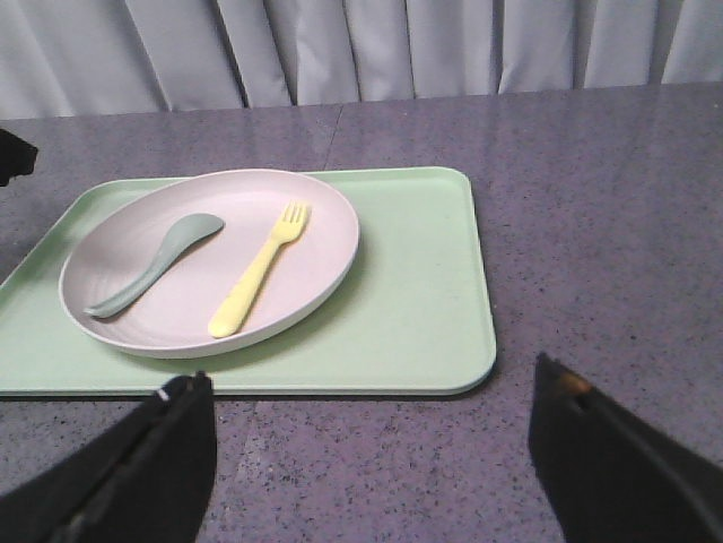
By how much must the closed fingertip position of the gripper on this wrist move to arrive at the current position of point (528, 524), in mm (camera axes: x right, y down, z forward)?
(79, 96, 155)

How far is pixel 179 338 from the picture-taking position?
39.3cm

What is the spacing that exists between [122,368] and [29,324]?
103 millimetres

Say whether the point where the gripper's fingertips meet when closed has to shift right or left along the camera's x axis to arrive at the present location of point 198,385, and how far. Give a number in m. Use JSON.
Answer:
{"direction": "left", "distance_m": 0.033}

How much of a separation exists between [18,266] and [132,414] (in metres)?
0.445

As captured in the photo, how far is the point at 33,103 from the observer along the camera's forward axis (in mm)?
770

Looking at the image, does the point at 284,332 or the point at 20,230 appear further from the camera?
the point at 20,230

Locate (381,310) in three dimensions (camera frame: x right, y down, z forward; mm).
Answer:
(17, 37, 395)

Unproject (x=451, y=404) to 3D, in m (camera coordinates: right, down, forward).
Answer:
(0.055, 0.086, 0.330)

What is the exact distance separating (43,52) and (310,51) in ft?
1.143

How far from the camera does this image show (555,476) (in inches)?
4.06

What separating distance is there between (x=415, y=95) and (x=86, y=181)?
0.401 m

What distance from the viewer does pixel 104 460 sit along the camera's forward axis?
81mm

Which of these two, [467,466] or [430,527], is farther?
[467,466]

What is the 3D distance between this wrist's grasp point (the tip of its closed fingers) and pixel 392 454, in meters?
0.207

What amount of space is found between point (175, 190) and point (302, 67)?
286mm

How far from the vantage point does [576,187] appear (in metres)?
0.503

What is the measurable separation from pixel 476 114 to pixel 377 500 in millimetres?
479

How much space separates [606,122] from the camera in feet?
1.963

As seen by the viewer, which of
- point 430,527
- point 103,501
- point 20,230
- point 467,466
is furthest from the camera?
point 20,230

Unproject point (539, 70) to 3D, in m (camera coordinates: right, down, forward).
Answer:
(0.215, -0.222, 0.664)

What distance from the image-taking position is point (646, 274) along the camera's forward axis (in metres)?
0.403

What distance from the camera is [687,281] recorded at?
0.393 metres

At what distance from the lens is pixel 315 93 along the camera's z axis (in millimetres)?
721

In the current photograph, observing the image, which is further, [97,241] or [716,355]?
[97,241]

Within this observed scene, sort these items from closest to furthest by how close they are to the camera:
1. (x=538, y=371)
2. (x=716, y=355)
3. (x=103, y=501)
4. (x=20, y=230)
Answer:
1. (x=103, y=501)
2. (x=538, y=371)
3. (x=716, y=355)
4. (x=20, y=230)

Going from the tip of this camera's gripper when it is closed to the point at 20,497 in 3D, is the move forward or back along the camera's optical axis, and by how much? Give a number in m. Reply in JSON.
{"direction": "back", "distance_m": 0.044}
